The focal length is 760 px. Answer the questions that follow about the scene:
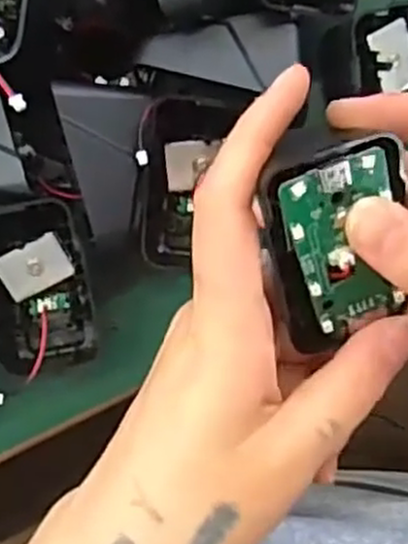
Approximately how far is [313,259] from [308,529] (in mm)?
203

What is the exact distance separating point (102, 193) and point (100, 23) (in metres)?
0.077

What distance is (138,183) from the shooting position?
11.38 inches

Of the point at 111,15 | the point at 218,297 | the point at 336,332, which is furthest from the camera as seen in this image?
the point at 111,15

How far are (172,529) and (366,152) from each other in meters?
0.121

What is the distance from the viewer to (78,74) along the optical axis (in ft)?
1.019

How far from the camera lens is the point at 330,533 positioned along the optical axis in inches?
14.88

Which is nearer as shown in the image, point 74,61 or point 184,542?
point 184,542

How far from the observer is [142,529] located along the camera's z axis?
22.4 centimetres

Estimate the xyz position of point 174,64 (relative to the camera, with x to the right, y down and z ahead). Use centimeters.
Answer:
(-1.1, -7.9, 28.7)

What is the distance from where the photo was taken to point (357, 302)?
0.238m

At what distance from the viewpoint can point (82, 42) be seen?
31.1 centimetres

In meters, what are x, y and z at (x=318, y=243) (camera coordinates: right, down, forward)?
(0.034, -0.009, 0.222)

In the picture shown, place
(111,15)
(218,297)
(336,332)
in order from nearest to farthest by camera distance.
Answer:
(218,297) → (336,332) → (111,15)

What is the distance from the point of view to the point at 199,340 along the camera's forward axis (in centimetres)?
22.1

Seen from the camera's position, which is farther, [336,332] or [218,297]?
[336,332]

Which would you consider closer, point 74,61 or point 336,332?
point 336,332

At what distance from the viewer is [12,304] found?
1.020ft

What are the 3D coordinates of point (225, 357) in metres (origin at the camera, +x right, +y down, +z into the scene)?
(0.006, 0.024, 0.219)

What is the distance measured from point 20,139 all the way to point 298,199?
0.152 metres

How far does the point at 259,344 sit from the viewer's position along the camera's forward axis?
0.220 m

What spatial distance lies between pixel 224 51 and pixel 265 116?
8.9cm

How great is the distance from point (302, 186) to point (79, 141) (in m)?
0.105
